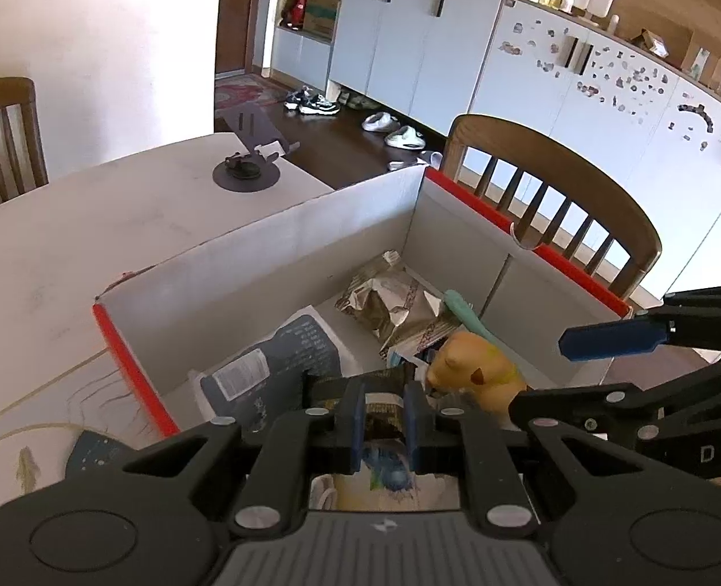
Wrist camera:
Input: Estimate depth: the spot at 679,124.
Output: Maybe 120.8 cm.
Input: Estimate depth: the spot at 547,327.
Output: Maybe 32.3 cm.
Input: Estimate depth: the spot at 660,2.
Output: Maybe 119.2 cm.
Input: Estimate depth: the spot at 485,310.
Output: Maybe 36.7 cm.
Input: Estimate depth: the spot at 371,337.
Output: Maybe 33.8 cm.
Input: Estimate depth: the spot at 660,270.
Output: Maybe 152.6 cm.
